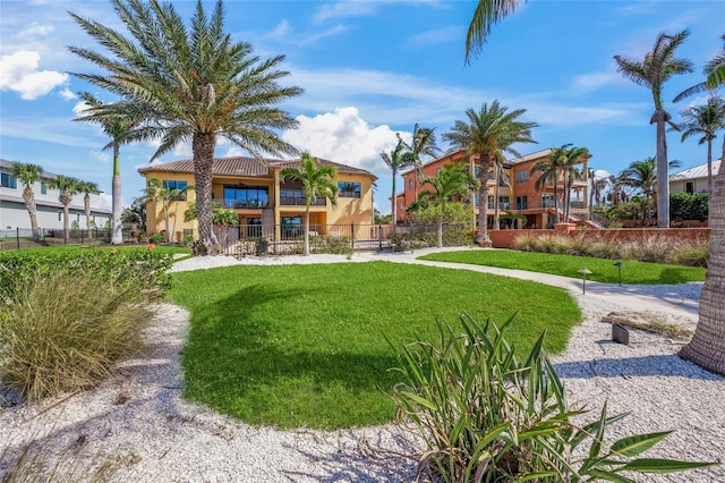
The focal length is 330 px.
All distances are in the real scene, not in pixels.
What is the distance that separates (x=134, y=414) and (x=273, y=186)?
107ft

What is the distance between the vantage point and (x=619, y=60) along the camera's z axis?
22.4 m

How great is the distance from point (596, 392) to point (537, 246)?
18.4 metres

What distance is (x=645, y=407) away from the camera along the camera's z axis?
365 centimetres

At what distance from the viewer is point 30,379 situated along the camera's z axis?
398 centimetres

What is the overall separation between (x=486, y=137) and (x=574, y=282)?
18.9m

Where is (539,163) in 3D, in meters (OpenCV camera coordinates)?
(20.84, -9.12, 38.28)

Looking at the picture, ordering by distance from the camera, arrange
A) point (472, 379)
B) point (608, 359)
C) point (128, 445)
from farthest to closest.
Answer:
point (608, 359) > point (128, 445) > point (472, 379)

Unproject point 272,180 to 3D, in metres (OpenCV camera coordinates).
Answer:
(-9.51, -6.40, 34.38)

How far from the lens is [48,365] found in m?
4.07

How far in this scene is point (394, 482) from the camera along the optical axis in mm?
2688

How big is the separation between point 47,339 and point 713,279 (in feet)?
29.0

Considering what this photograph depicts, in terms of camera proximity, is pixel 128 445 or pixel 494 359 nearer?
pixel 494 359

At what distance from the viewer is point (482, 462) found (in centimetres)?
213

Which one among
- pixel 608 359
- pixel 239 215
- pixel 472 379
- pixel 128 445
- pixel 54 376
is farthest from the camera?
pixel 239 215

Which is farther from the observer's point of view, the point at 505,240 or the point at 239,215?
the point at 239,215

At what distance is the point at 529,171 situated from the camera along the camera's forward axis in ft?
137

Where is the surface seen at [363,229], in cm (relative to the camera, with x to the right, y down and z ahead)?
(6, -125, 3412)

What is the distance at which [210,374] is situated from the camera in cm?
445

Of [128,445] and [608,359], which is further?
[608,359]

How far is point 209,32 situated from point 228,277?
12228 millimetres

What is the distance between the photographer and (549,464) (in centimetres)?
201

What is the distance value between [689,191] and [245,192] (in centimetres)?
5159
